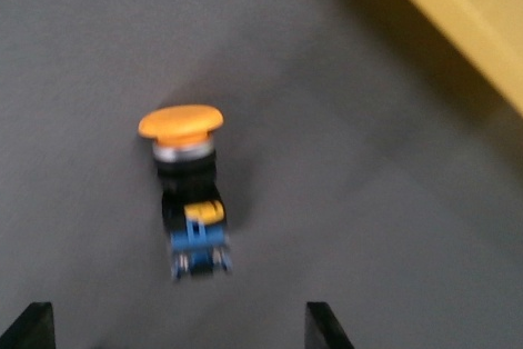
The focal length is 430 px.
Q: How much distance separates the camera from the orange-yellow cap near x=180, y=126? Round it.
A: 0.19 meters
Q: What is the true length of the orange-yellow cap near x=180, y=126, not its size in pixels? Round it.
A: 0.04 meters
